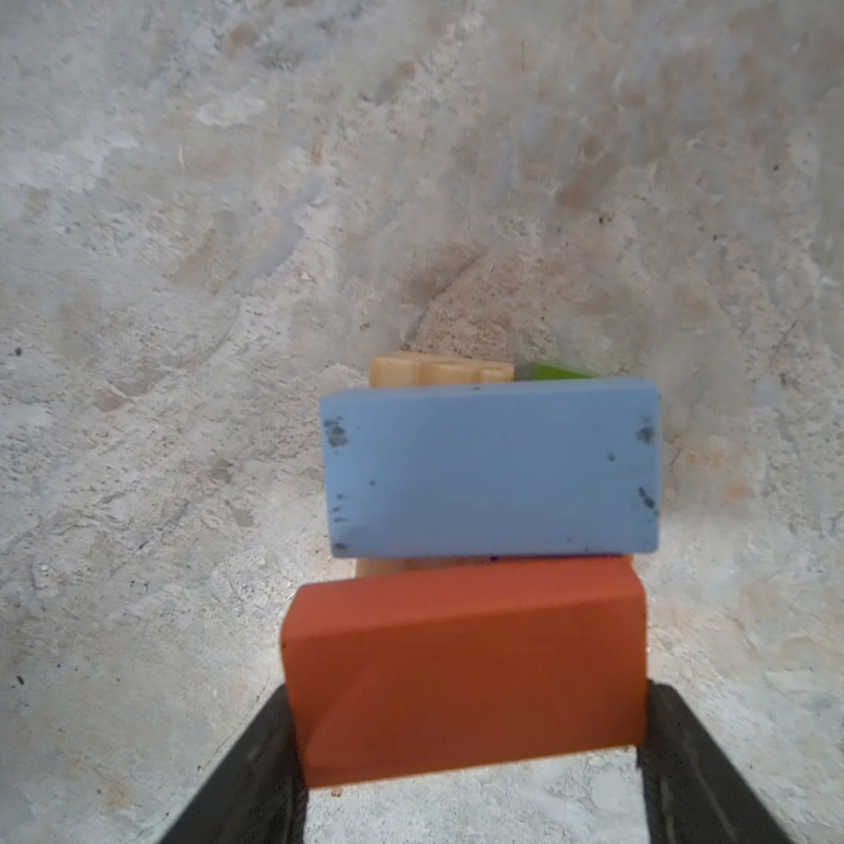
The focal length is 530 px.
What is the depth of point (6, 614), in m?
0.15
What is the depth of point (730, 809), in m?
0.06
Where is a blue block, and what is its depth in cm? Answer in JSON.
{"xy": [496, 469], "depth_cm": 9.6}
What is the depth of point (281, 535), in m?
0.15
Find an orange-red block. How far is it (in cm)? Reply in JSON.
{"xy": [459, 666], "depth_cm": 8.6}
